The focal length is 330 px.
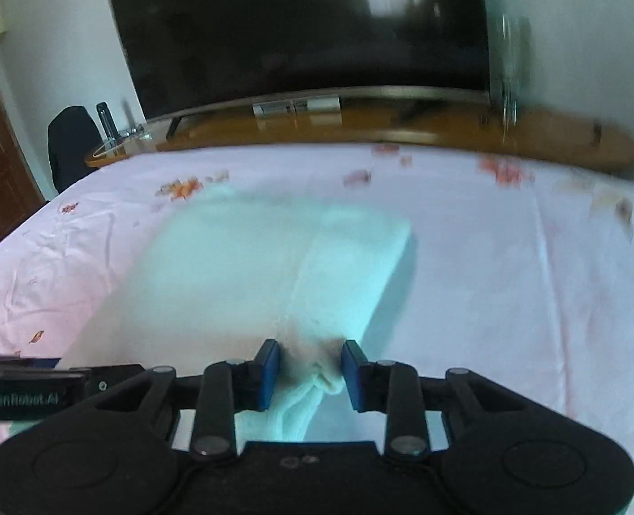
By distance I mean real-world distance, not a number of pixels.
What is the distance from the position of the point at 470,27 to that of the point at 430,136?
0.980ft

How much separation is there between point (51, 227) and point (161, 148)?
673 millimetres

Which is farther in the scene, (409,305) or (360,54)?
(360,54)

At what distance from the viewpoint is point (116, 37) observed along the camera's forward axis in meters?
1.191

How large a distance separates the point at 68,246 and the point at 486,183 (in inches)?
20.18

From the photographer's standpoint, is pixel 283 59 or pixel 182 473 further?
pixel 283 59

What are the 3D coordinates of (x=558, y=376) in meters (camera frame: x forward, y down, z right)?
(0.144, 0.066, 0.139)

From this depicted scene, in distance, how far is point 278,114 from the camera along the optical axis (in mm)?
933

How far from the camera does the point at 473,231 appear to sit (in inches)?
10.20

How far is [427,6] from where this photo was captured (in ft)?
1.869

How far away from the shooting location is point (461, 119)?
28.03 inches

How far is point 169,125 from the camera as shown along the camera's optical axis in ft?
3.681

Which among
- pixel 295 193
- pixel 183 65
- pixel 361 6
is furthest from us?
pixel 183 65

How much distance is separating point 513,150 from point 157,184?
2.156ft

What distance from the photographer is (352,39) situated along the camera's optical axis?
69.9 cm

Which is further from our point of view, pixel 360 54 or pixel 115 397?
pixel 360 54

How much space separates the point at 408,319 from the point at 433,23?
0.735m

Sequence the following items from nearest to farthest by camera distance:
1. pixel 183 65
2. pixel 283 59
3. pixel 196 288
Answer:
pixel 196 288 < pixel 283 59 < pixel 183 65

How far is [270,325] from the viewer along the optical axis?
15.5 centimetres

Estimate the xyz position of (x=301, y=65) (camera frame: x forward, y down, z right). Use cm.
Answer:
(79.6, -52.3, -4.0)

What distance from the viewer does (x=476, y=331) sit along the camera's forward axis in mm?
182

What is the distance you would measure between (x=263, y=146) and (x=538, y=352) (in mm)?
440

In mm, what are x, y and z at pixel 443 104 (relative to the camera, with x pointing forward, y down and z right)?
(791, -419, 342)
